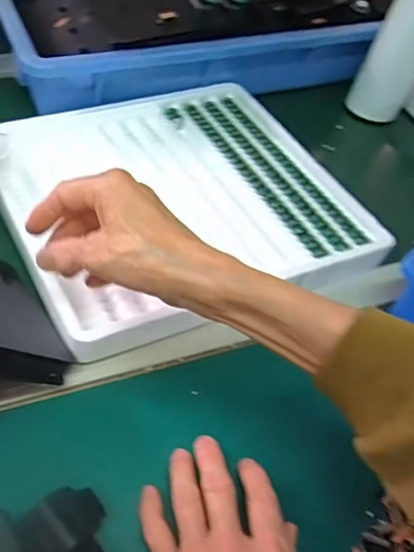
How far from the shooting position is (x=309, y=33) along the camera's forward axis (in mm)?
688

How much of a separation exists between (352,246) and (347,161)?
0.239 m

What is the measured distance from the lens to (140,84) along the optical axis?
1.964 feet

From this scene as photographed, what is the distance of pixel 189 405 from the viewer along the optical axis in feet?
1.309

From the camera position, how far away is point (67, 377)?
375 millimetres

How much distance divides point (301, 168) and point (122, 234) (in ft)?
1.131

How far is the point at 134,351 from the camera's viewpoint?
0.405 m

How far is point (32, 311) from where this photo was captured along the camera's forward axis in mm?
397

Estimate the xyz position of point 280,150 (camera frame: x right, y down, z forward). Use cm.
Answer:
(7.1, -13.1, 60.6)

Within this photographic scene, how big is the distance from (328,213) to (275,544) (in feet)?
1.108

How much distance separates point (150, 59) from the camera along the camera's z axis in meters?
0.595

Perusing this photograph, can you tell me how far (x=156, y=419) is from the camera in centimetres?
39.3

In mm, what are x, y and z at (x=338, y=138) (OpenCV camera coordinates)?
(154, -167, 720)

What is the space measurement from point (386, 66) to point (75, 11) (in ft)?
1.246

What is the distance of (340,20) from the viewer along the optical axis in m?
0.693

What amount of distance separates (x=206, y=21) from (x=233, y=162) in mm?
160

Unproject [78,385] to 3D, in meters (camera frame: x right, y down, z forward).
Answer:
(-0.101, 0.087, 0.381)
